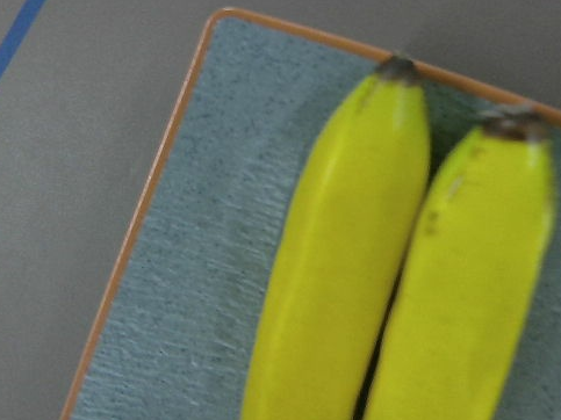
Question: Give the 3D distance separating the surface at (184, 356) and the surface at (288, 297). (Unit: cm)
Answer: 5.7

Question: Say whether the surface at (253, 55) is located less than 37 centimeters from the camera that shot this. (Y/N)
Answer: Y

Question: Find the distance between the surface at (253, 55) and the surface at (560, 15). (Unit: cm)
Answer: 11.6

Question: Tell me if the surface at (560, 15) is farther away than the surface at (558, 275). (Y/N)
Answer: Y

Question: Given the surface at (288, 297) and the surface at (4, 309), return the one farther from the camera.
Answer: surface at (4, 309)

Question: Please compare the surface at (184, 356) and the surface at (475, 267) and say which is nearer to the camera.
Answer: surface at (475, 267)

